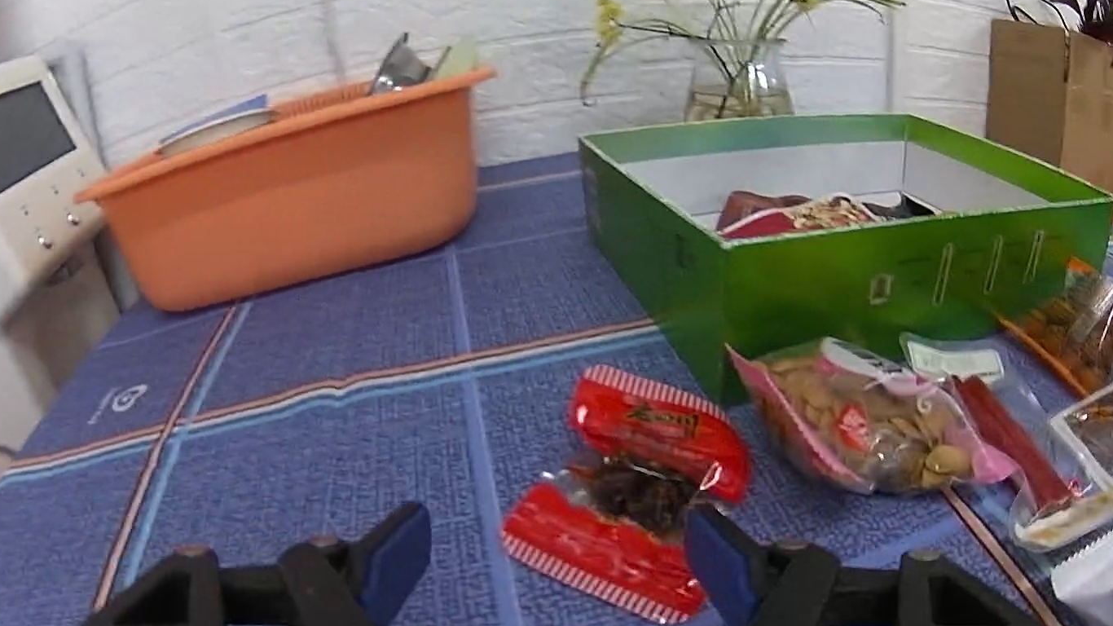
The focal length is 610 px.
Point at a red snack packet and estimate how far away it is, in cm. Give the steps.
Position in the image: (619, 411)
Opposite edges: (573, 396), (749, 462)
Apparent span = sqrt((749 - 573)^2 + (462 - 396)^2) = 188 px
Real span: about 6.7 cm
Distance from the camera = focal length * real span / apparent span = 610 * 6.7 / 188 = 21.7 cm
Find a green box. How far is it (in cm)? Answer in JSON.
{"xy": [940, 275], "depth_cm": 22.7}
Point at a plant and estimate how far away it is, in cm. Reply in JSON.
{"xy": [614, 25], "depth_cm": 49.6}
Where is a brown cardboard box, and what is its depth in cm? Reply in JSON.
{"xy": [1036, 109], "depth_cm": 60.6}
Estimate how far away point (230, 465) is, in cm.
23.9
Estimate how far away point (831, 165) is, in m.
0.417
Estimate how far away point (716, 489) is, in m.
0.191
